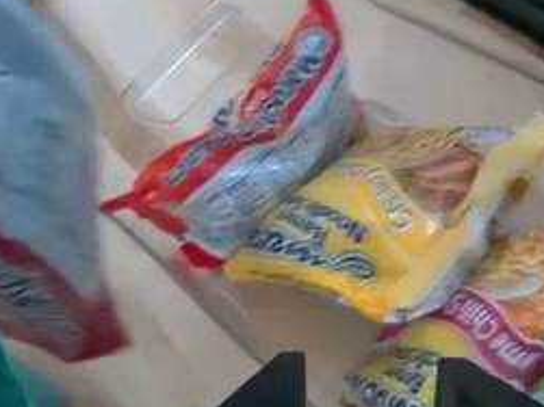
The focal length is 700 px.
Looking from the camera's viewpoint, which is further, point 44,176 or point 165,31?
point 165,31

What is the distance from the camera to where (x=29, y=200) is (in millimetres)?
163

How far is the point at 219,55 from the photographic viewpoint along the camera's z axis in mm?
511

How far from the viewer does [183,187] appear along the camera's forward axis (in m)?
0.32

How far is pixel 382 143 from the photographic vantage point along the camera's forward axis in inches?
13.26

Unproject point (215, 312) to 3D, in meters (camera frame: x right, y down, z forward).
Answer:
(-0.031, 0.062, 0.397)

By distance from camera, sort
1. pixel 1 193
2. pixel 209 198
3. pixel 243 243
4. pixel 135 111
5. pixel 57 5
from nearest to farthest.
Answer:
pixel 1 193
pixel 209 198
pixel 243 243
pixel 135 111
pixel 57 5

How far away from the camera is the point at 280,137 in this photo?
0.32 meters

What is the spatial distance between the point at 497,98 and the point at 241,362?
0.21 metres

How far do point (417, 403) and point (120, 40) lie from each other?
0.41 metres

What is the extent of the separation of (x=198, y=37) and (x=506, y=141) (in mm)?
303

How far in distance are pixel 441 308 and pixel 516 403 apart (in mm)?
198

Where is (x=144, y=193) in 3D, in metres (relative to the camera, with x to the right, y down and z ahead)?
(-0.056, -0.004, 0.316)

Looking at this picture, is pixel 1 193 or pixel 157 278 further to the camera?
pixel 157 278

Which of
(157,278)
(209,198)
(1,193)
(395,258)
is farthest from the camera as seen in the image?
(157,278)

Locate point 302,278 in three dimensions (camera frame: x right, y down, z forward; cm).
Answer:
(1.3, 3.2, 29.4)

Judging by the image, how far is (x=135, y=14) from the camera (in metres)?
0.58

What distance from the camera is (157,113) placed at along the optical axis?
1.657 ft

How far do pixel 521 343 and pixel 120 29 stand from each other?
441 mm

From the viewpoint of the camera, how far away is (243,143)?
0.32 meters

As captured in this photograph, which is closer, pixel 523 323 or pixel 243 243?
pixel 523 323

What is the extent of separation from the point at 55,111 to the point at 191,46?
369mm

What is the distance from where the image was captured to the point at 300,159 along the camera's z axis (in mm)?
336
